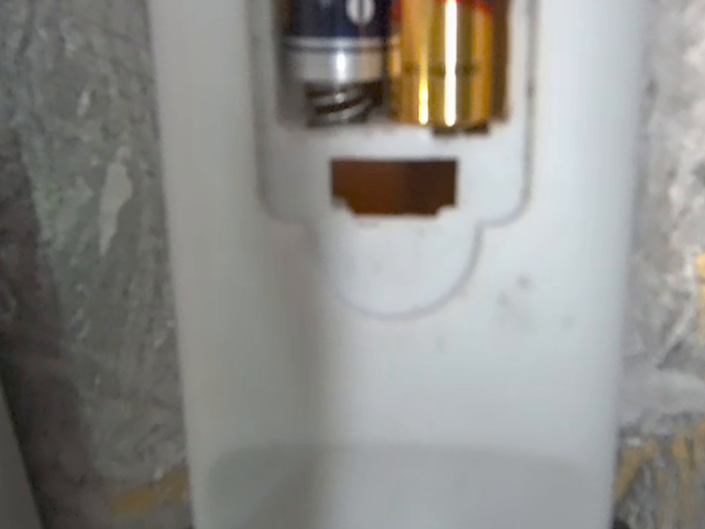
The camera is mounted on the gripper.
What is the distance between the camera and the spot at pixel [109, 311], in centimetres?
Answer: 9.7 centimetres
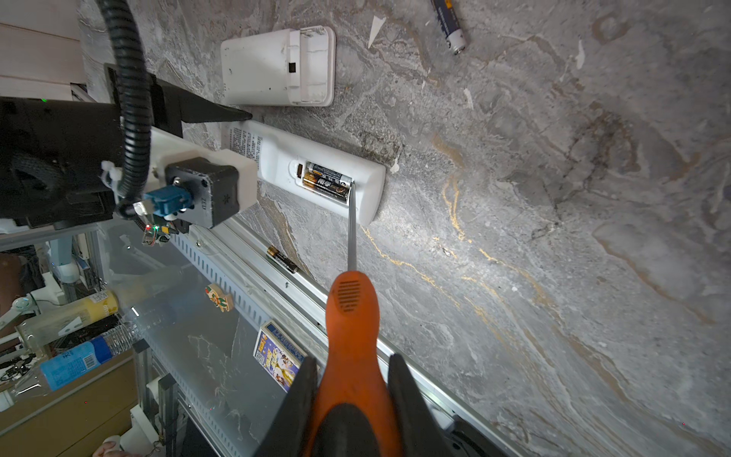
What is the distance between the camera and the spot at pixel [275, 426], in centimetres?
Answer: 6.3 centimetres
